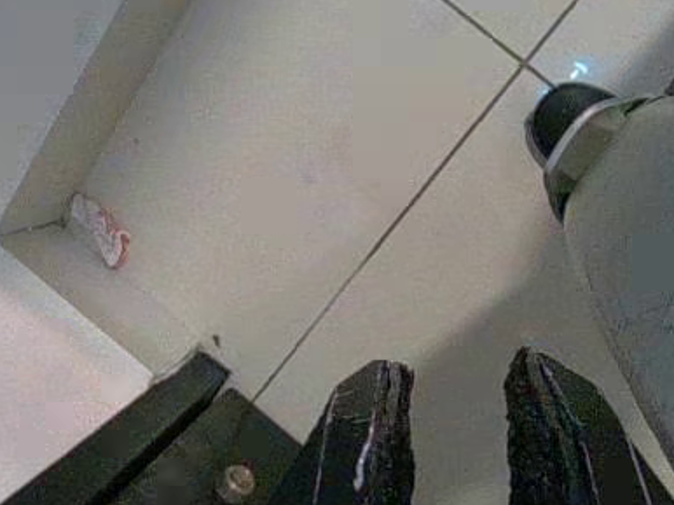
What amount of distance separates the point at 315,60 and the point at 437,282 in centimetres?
22.5

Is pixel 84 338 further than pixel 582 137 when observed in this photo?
Yes

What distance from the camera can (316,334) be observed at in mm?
671

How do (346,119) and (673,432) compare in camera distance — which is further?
(346,119)

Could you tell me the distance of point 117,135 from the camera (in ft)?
2.243

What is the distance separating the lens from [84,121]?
627 millimetres

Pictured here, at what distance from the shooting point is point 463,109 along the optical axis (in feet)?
1.974

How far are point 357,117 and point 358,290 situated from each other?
0.157m

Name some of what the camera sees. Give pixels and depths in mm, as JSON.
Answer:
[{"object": "small pink scrap", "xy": [96, 229], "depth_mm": 702}]

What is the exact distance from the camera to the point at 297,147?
644 millimetres

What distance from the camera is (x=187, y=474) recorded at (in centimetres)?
56.9

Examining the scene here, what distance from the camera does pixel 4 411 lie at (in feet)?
1.639

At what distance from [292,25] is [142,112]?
0.167 meters

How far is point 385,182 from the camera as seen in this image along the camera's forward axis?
630mm

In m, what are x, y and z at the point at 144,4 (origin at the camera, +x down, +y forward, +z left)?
(-0.201, 0.578, 0.157)

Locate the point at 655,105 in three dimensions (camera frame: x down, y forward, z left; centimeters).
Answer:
(-4.6, 22.0, -10.1)

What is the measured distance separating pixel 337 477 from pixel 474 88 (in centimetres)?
55.6

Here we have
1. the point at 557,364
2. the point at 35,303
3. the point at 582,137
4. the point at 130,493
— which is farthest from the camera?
the point at 35,303
